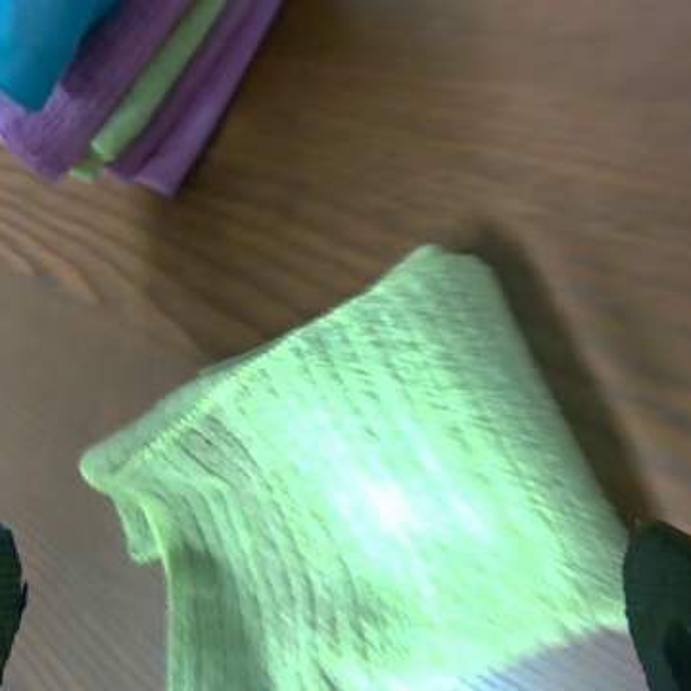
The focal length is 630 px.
**how far ahead of the gripper tips is the green cloth @ (350, 486) along its axis
Use centimeters. Leave out the unit.**
8.3

**The green cloth @ (350, 486), left or right of the fingertips, and how much? Use centimeters.**
right: 1.1

